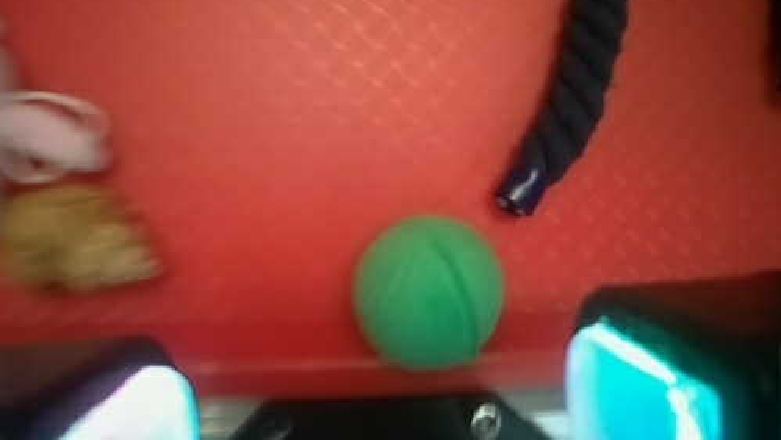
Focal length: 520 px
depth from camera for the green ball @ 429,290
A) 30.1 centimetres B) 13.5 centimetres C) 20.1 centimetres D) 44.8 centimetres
B
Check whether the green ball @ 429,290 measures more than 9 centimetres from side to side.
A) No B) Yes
A
